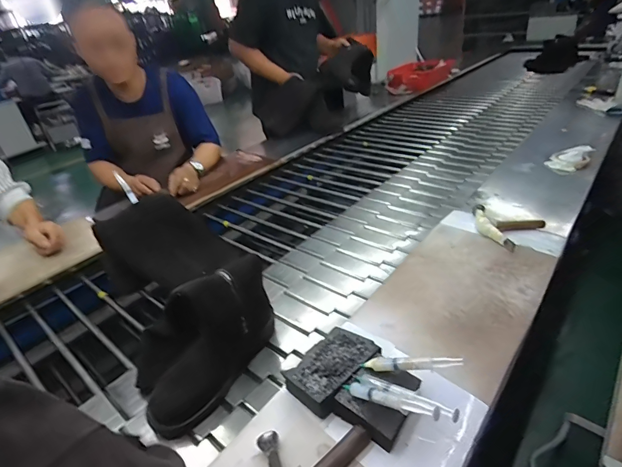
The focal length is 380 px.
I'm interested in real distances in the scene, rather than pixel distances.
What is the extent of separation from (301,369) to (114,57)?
1197mm

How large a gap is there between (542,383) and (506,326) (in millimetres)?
991

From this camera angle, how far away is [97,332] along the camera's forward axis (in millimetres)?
793

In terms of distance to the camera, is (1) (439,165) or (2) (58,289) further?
(1) (439,165)

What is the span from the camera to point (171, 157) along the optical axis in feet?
4.818

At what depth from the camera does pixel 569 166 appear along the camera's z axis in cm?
113.3

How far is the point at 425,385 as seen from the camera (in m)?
0.546

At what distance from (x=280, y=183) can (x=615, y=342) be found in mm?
1405

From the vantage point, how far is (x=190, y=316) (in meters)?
0.598

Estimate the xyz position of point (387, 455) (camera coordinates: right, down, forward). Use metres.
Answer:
(0.095, 0.276, 0.470)

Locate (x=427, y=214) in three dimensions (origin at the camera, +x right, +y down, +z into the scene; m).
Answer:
(0.330, -0.053, 1.072)

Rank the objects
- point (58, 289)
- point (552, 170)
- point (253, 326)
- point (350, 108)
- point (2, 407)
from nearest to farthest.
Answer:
point (2, 407)
point (253, 326)
point (58, 289)
point (552, 170)
point (350, 108)

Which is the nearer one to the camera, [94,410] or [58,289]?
[94,410]

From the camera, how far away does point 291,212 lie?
1.169 meters

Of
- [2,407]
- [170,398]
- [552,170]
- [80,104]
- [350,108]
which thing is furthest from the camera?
[350,108]

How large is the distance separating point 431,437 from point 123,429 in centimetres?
46.9

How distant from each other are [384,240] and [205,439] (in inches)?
23.92

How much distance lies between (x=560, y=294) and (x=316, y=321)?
1159 millimetres

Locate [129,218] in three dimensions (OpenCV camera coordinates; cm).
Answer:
(-39.5, -3.3, 82.3)

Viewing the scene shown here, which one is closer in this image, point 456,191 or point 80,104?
point 456,191

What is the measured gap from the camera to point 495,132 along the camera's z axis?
1.550m

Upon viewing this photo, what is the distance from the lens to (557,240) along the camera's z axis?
81.1 cm

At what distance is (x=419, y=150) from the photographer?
4.941 ft
